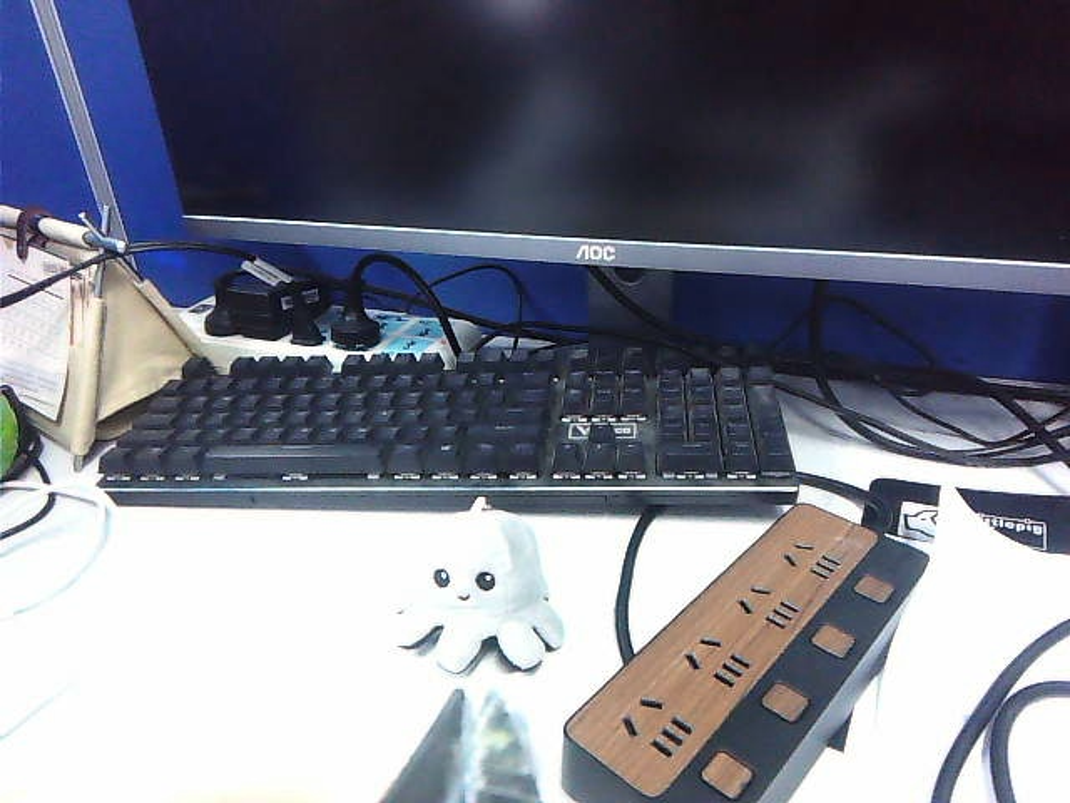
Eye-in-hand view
What would a ruler say the black keyboard is, lengthwise? 419 millimetres
Estimate how far from the lens the black keyboard is. 483 millimetres
